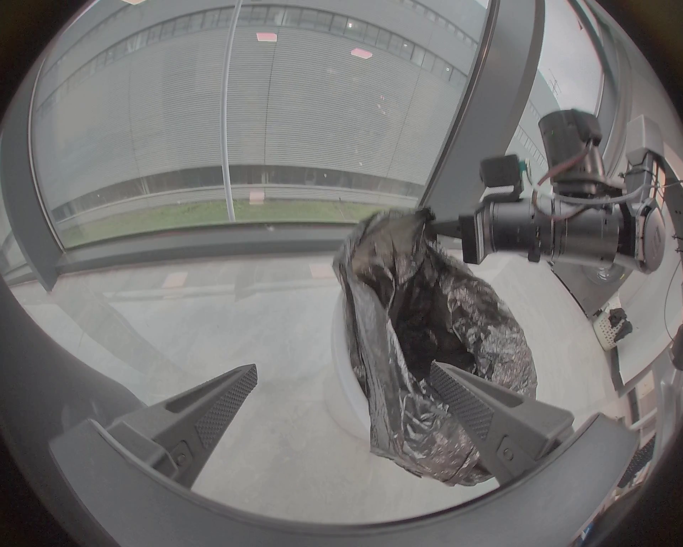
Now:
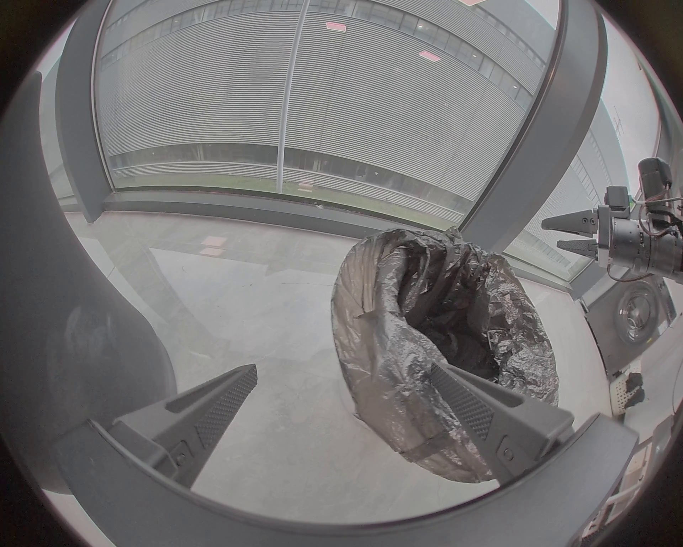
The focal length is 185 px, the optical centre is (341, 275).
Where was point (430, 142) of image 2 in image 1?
[373, 136]
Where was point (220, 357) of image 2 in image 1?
hidden
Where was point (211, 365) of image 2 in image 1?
hidden
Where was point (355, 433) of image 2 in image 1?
[356, 445]
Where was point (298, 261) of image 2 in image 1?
[261, 287]
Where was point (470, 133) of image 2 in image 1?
[412, 120]
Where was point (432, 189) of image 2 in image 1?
[382, 183]
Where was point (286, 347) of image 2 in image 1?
[268, 380]
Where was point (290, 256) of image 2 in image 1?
[252, 284]
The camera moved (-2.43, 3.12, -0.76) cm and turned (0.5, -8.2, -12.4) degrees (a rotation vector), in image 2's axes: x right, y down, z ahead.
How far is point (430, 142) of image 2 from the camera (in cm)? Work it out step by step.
In image 1: (373, 136)
Lens distortion: too large to triangulate
Estimated depth ≈ 40.1 cm
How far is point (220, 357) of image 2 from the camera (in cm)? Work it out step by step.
In image 1: hidden, so can't triangulate
Estimated depth ≈ 26.2 cm
